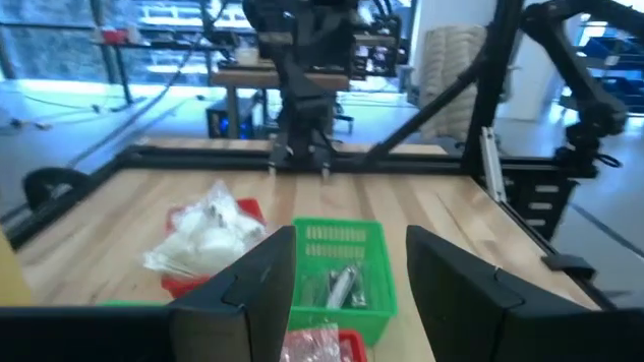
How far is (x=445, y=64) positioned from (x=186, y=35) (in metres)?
3.162

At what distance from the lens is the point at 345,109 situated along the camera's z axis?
164.88 inches

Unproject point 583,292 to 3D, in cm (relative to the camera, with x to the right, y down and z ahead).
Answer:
(32.0, 13.6, 39.4)

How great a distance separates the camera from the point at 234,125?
6.567 feet

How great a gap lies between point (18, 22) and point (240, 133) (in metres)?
4.048

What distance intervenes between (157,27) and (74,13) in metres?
1.001

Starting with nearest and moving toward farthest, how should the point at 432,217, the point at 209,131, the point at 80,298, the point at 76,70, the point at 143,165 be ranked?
the point at 80,298
the point at 432,217
the point at 143,165
the point at 209,131
the point at 76,70

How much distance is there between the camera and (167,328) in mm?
34

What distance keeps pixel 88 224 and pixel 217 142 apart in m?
0.367

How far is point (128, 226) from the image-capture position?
49.3 centimetres

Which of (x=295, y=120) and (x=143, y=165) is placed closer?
(x=295, y=120)

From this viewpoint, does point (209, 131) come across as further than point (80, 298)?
Yes

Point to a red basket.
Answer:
(250, 210)

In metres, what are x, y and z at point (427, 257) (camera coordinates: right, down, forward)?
(0.028, 0.020, 0.087)

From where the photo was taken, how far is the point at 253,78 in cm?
184.0

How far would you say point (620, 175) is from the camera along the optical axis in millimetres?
2722

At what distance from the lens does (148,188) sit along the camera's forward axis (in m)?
0.602

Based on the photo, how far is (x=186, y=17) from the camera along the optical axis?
13.356ft
